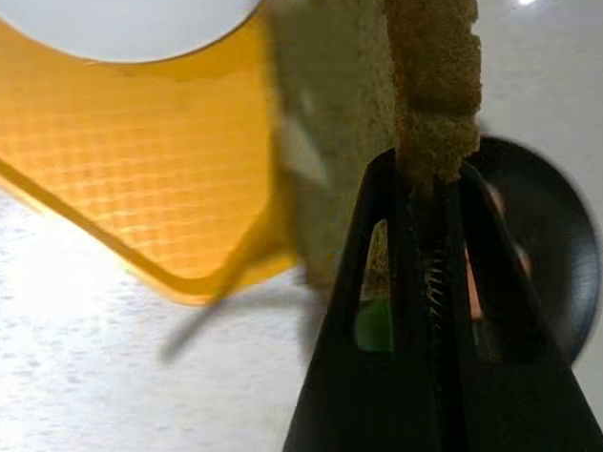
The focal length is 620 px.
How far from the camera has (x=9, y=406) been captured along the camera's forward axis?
1.266 feet

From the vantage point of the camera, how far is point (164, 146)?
37.9cm

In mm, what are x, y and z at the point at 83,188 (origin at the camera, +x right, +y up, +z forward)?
(-128, 23, 375)

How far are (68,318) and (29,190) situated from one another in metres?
0.080

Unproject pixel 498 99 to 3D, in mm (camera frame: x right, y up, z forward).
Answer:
(137, 88, 411)

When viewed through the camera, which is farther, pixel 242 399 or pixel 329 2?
pixel 242 399

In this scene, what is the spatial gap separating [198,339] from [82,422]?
0.278 ft

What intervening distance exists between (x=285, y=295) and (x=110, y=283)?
0.107 metres

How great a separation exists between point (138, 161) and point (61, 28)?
85mm

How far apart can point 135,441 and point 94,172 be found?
0.169 meters

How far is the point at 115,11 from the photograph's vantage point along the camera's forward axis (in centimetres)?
35.7

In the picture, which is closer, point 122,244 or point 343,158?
point 343,158

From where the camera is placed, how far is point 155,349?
0.393 meters

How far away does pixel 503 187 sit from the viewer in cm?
41.0

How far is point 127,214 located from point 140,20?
0.374 ft

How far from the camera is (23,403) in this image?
0.386 metres

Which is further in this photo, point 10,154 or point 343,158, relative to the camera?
point 10,154

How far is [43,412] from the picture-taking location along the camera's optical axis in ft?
1.274

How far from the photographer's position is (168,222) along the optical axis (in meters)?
0.384

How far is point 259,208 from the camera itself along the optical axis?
391 millimetres

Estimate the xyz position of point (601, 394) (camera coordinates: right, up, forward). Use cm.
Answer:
(22.5, -12.7, 44.3)
